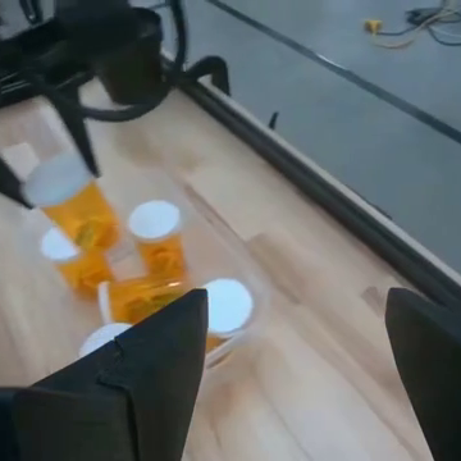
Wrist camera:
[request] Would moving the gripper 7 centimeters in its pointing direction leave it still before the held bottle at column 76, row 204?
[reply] Yep
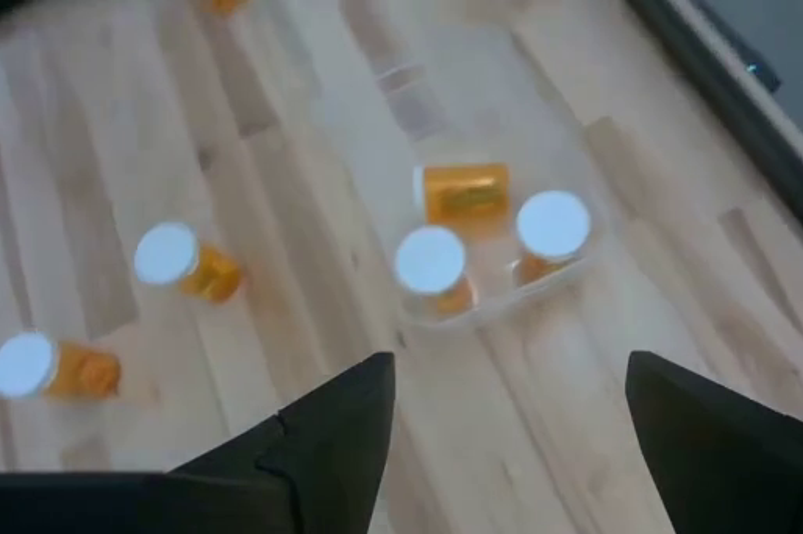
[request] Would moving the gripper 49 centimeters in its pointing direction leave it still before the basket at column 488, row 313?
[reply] Nope
